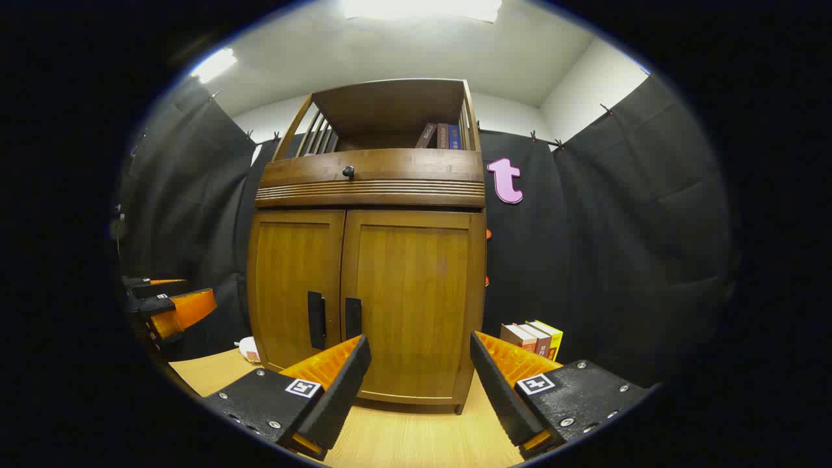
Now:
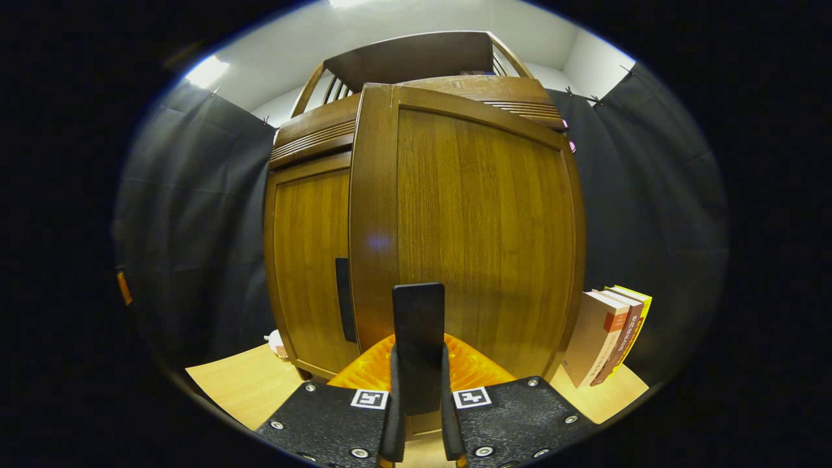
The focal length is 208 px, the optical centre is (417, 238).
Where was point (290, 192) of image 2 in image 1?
[272, 231]
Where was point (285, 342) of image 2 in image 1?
[259, 349]
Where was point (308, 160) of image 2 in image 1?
[289, 209]
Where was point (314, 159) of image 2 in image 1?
[294, 209]
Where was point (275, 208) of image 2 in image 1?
[259, 242]
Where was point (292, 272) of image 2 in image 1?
[271, 295]
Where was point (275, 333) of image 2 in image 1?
[248, 340]
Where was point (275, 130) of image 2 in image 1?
[257, 147]
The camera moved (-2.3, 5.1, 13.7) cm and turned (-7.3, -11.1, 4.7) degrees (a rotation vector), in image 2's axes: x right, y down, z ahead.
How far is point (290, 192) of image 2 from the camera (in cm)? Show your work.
Same point in image 1: (272, 231)
Lens distortion: too large to triangulate
Depth ≈ 33.8 cm
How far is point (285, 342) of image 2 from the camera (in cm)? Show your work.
Same point in image 1: (259, 349)
Lens distortion: too large to triangulate
Depth ≈ 37.1 cm
